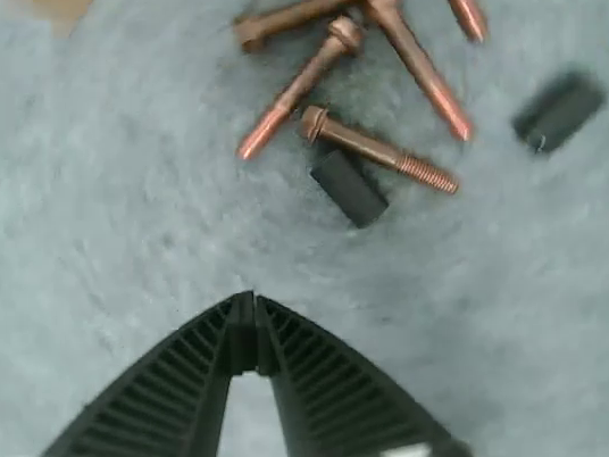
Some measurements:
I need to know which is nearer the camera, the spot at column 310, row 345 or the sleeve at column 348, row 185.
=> Closer: the spot at column 310, row 345
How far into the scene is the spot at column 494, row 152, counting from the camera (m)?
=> It's roughly 0.233 meters from the lens.
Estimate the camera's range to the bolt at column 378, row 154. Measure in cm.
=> Looks like 22.6 centimeters.
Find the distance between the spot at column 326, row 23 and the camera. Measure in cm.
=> It's about 23.4 centimeters away.
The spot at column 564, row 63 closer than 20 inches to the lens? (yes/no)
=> yes
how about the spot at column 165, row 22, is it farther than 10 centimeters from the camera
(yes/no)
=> yes
